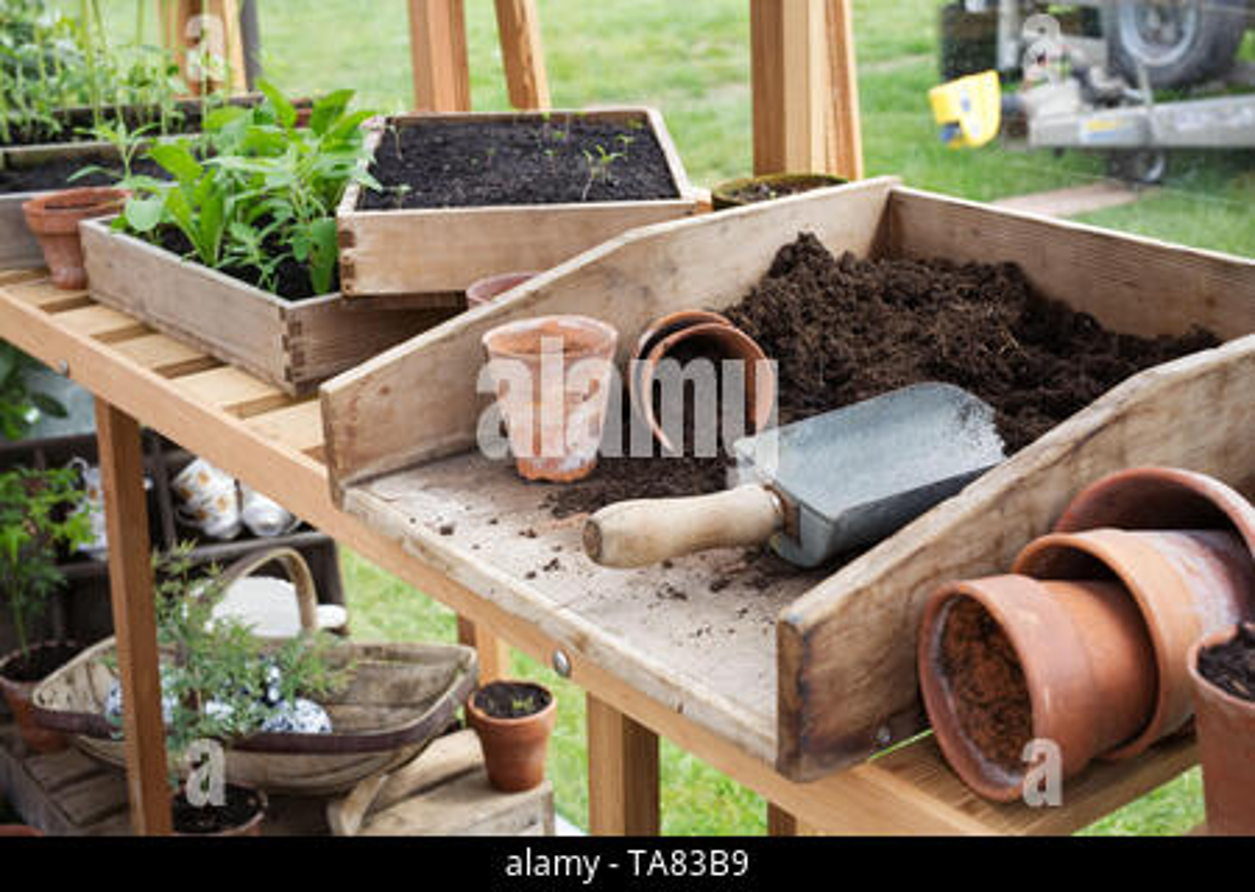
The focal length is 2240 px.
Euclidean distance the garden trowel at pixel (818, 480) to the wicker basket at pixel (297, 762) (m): 1.3
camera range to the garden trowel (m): 1.6
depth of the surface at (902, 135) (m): 2.8
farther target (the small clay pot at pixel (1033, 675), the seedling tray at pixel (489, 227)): seedling tray
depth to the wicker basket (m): 2.6
